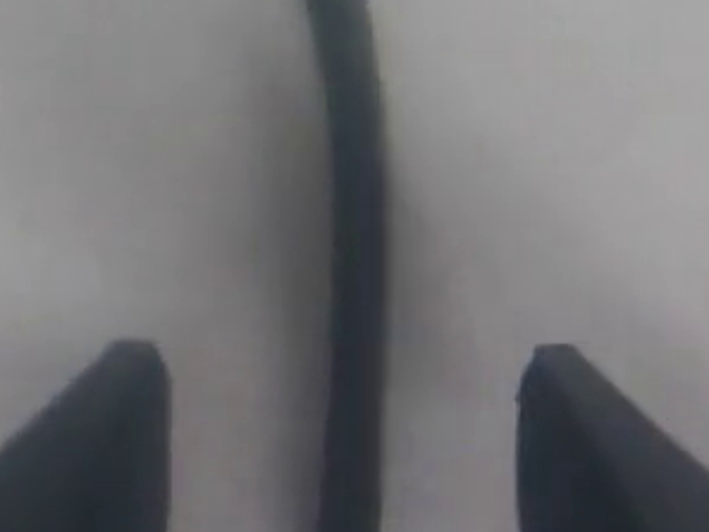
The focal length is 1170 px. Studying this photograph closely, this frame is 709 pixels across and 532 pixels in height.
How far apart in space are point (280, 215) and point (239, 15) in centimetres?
2.5

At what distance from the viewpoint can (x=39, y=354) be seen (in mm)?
139

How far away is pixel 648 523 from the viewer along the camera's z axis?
85 mm

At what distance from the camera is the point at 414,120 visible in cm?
14.3

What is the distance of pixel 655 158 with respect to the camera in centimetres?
14.8

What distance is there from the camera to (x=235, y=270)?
141 millimetres

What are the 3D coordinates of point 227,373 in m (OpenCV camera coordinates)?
(-0.015, 0.013, 0.142)

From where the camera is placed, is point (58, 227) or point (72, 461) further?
point (58, 227)

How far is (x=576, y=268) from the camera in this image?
0.148 meters

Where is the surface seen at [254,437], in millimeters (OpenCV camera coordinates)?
(-12, 20, 144)

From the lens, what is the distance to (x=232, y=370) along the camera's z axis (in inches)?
5.61

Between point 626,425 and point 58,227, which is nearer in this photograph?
point 626,425

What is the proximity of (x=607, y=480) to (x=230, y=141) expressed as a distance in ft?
0.217

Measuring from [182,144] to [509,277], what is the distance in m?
0.043

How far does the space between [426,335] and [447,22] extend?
39 millimetres

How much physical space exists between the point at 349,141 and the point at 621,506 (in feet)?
0.214

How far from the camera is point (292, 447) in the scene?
5.70 inches

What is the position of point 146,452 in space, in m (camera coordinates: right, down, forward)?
(-0.019, 0.017, 0.110)

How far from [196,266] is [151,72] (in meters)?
0.024

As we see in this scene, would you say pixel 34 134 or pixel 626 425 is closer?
pixel 626 425

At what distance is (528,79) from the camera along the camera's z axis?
144mm
